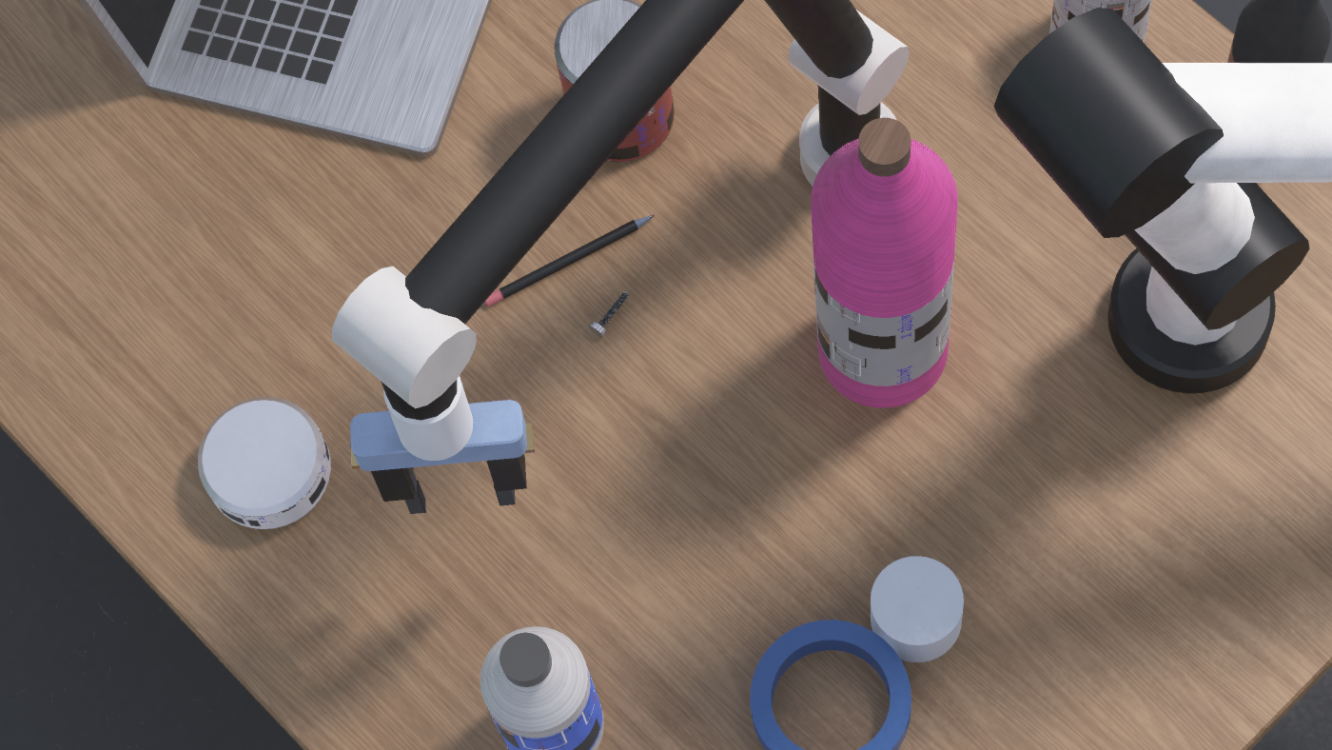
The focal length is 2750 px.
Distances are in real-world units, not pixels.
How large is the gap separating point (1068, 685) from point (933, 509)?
147mm

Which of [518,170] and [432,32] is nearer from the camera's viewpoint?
[518,170]

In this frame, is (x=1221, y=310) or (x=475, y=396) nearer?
(x=1221, y=310)

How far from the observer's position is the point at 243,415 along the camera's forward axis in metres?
1.842

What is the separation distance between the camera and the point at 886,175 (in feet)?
5.203

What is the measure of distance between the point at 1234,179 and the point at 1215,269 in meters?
0.232

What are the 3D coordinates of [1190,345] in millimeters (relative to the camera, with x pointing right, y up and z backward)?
(346, 19, -1814)

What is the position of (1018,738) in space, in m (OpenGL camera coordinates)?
(0.225, -0.232, -1.760)

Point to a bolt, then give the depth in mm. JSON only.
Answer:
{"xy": [607, 316], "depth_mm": 1880}

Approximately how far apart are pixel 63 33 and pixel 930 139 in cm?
63.3

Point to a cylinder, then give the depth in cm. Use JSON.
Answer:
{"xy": [917, 608], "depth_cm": 175.5}

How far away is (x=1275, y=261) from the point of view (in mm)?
1691

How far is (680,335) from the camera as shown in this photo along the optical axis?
6.167 feet

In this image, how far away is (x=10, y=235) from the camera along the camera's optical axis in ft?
6.378

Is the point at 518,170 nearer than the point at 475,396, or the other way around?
the point at 518,170

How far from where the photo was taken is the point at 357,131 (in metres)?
1.942

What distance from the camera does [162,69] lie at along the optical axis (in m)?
1.972

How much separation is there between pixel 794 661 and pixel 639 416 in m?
0.201

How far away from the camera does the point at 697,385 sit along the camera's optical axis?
6.119 feet
